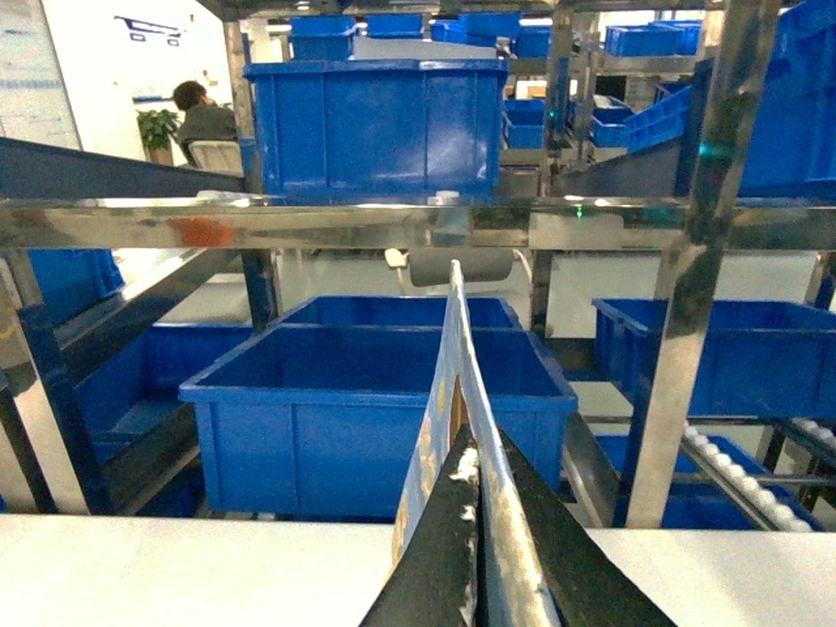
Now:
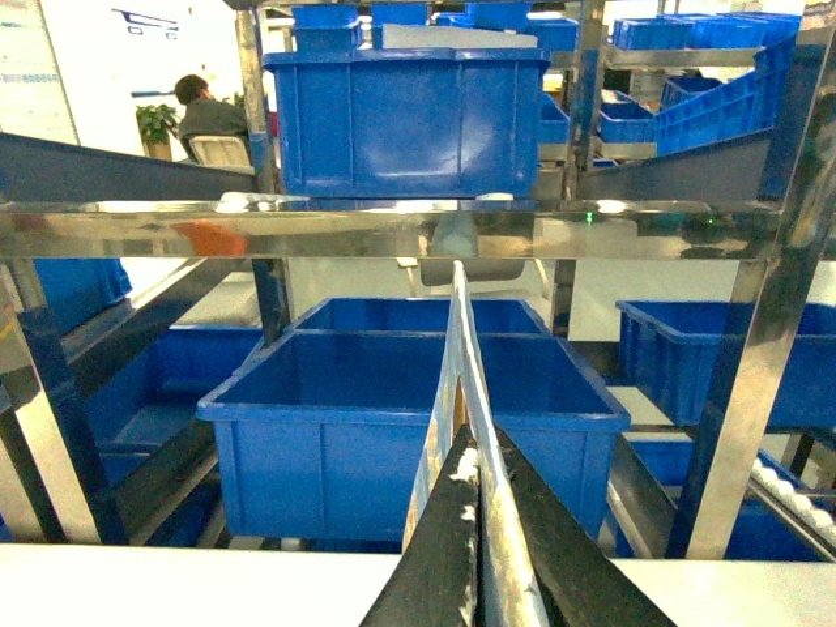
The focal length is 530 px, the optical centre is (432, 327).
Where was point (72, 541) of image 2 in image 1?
[62, 512]
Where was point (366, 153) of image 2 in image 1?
[339, 156]
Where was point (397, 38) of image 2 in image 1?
[367, 50]
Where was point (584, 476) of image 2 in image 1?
[536, 454]
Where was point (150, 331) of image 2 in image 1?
[142, 324]
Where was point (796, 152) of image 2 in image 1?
[696, 153]
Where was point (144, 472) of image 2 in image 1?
[132, 453]
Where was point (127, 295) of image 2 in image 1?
[119, 290]
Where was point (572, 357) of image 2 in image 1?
[536, 347]
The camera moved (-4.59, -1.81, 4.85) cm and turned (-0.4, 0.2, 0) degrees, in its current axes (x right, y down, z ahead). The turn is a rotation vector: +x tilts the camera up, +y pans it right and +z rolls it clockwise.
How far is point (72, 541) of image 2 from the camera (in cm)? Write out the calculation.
Match in image 1: (62, 512)
Lens distortion: small
Corrected for the turn = (62, 512) rotated by (0.4, -0.2, 0) degrees = (60, 508)
Disparity in y = 508 - 541 = -33 px
Pixels from centre = 508 - 327 = 181 px
Depth = (focal length * move down - pixels from centre * move ahead) / disparity = (530 * (-1.81) - 181 * 4.85) / (-33) = (-959.3 - 877.85) / (-33) = -1837.15 / (-33) = 55.7 cm
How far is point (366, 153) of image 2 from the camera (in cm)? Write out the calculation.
Match in image 1: (339, 156)
Lens distortion: small
Corrected for the turn = (339, 156) rotated by (0.4, -0.2, 0) degrees = (337, 152)
Disparity in x = 337 - 366 = -29 px
Pixels from centre = 337 - 432 = -95 px
Depth = (focal length * move right - pixels from centre * move ahead) / disparity = (530 * (-4.59) - (-95) * 4.85) / (-29) = (-2432.7 - (-460.75)) / (-29) = -1971.95 / (-29) = 68.0 cm
